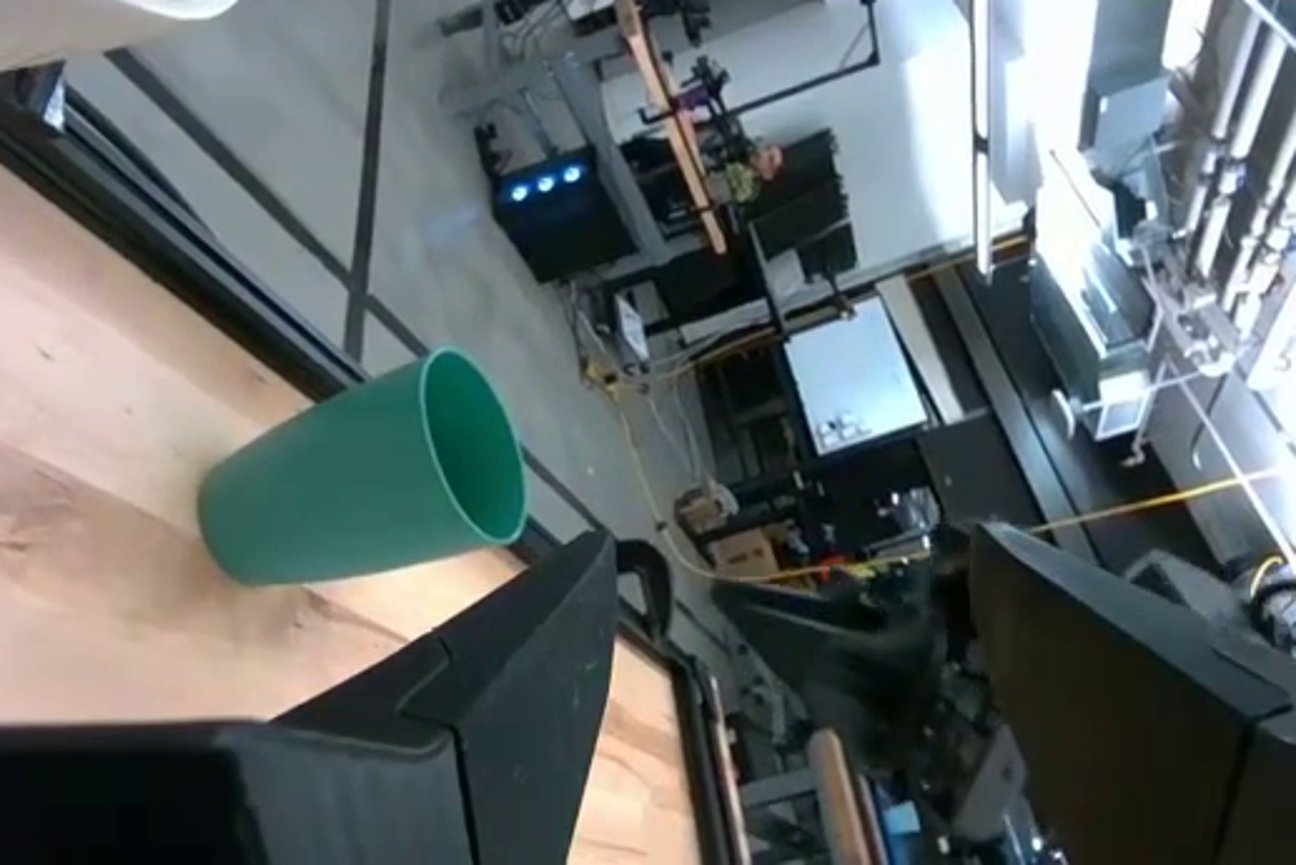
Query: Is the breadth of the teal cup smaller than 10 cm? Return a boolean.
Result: True
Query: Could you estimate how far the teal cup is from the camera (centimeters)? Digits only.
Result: 28.2
